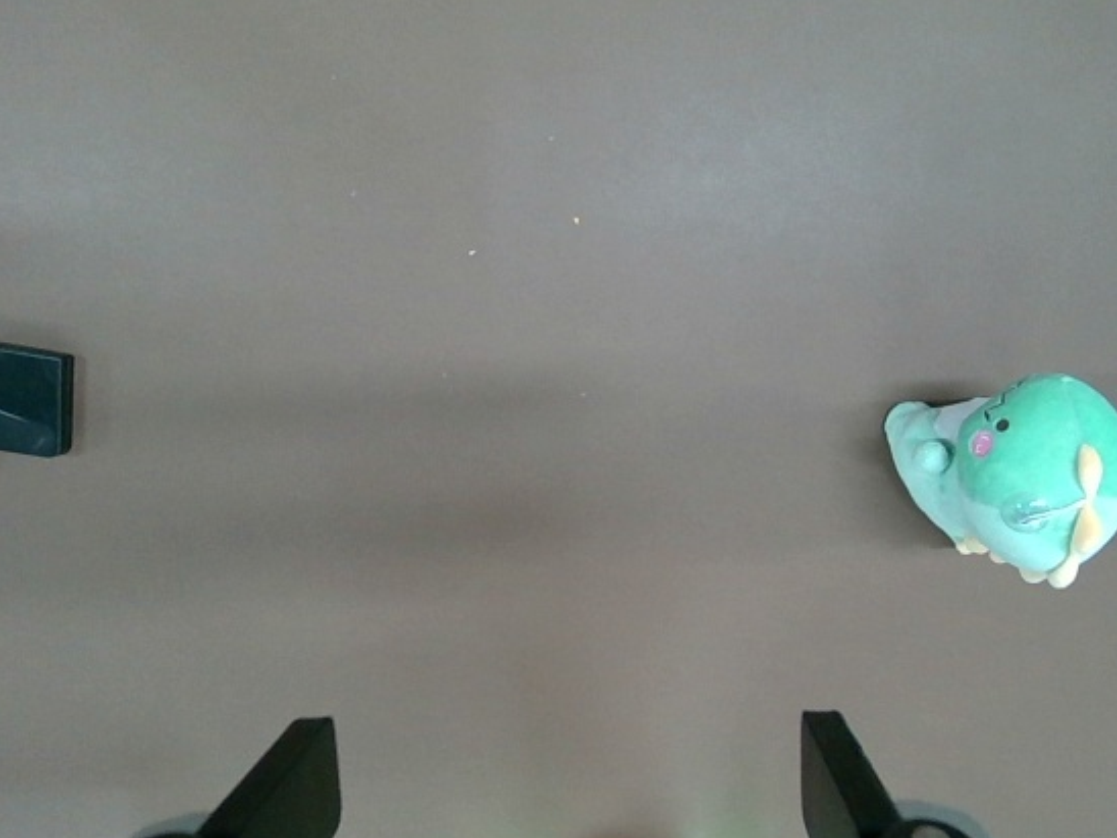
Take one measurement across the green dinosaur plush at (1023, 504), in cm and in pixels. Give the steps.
Actual size: about 12.6 cm
Edge pixels: (1000, 392), (1039, 582)
Size in the image = sqrt((1039 - 1000)^2 + (582 - 392)^2) = 194 px
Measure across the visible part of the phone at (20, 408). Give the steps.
Actual size: about 8.6 cm
Edge pixels: (20, 345), (20, 453)
Size in the image = 453 - 345 = 108 px
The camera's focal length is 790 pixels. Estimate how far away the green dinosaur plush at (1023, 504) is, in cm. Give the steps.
Distance from the camera = focal length * actual size / size in the image = 790 * 12.6 / 194 = 51.3 cm
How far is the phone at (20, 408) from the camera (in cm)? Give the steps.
Distance from the camera = focal length * actual size / size in the image = 790 * 8.6 / 108 = 62.9 cm
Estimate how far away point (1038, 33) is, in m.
0.570
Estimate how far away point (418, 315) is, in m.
0.613
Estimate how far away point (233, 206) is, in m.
0.594
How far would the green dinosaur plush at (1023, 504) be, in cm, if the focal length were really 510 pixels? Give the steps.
Distance from the camera = focal length * actual size / size in the image = 510 * 12.6 / 194 = 33.1 cm
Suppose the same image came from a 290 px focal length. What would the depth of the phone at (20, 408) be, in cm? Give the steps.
Distance from the camera = focal length * actual size / size in the image = 290 * 8.6 / 108 = 23.1 cm
